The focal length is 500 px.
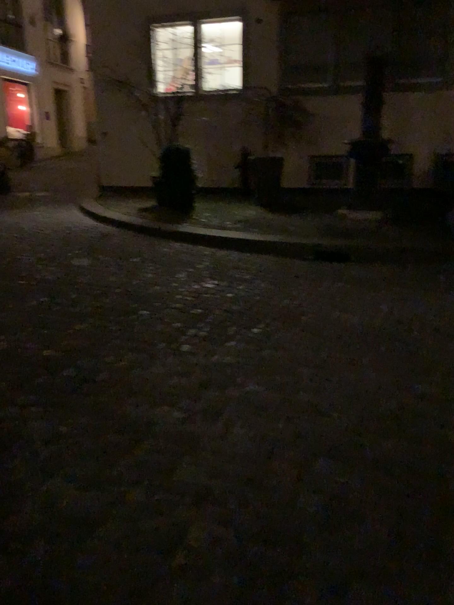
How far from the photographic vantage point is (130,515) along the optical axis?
178cm

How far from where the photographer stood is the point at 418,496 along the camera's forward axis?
1843 millimetres

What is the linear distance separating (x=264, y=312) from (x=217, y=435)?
1599mm

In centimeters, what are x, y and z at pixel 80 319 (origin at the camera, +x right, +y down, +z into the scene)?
(-105, 17, 362)

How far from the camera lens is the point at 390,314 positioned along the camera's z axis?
365 cm

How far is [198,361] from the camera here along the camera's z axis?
296cm

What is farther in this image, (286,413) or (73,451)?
(286,413)

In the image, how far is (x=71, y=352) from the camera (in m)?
3.10

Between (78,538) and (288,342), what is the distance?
1.82m

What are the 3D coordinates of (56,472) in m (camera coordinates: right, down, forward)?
(-0.68, 0.71, 2.02)

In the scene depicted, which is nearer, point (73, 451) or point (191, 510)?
point (191, 510)

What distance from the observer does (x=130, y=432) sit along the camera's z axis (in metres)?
2.27

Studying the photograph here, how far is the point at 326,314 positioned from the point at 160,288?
1.44 metres

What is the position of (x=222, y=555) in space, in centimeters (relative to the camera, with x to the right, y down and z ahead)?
(-1, 84, 163)

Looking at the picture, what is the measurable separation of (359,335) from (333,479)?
148 cm

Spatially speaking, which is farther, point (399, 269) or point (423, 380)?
point (399, 269)

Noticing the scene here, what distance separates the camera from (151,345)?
3186 mm

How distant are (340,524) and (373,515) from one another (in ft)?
0.42

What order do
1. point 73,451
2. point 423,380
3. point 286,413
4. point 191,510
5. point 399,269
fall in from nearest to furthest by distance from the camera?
point 191,510
point 73,451
point 286,413
point 423,380
point 399,269

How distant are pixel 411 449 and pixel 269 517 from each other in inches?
29.0

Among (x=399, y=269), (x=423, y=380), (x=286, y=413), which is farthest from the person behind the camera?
(x=399, y=269)

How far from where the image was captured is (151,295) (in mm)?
4113

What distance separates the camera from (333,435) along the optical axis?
2227mm
